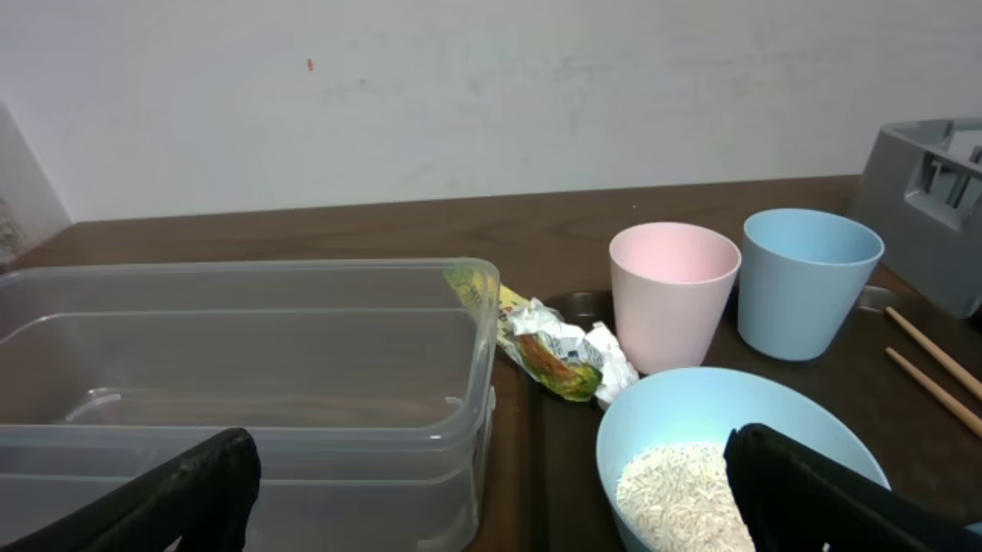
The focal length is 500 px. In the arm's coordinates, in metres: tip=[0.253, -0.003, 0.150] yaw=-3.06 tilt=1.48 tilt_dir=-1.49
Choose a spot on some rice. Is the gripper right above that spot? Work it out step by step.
Rice: at (677, 503)
Where the gripper would land: below the picture
Gap right in the picture ≈ 0.083 m
Gap up in the picture ≈ 0.083 m
Picture right, in the arm's axes = (cos(yaw), sin(yaw)) = (cos(-3.06), sin(-3.06)) = (-0.997, -0.082)
Picture up, in the arm's axes = (-sin(yaw), cos(yaw)) = (0.082, -0.997)
Move = gap right × picture right + gap up × picture up = 0.083 × (-0.997, -0.082) + 0.083 × (0.082, -0.997) = (-0.076, -0.090) m
Target = tip + move = (0.253, -0.003) + (-0.076, -0.090) = (0.177, -0.093) m
Distance to move = √((-0.076)² + (-0.090)²) = 0.118 m
Lined up (within 0.02 m)? 0.118 ≥ 0.02, so no
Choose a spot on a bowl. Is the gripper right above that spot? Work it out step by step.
Bowl: at (691, 404)
Where the gripper would land: below the picture
Gap right in the picture ≈ 0.102 m
Gap up in the picture ≈ 0.128 m
Picture right, in the arm's axes = (cos(yaw), sin(yaw)) = (cos(-3.06), sin(-3.06)) = (-0.997, -0.082)
Picture up, in the arm's axes = (-sin(yaw), cos(yaw)) = (0.082, -0.997)
Move = gap right × picture right + gap up × picture up = 0.102 × (-0.997, -0.082) + 0.128 × (0.082, -0.997) = (-0.091, -0.136) m
Target = tip + move = (0.253, -0.003) + (-0.091, -0.136) = (0.162, -0.139) m
Distance to move = √((-0.091)² + (-0.136)²) = 0.164 m
Lined up (within 0.02 m)? 0.164 ≥ 0.02, so no
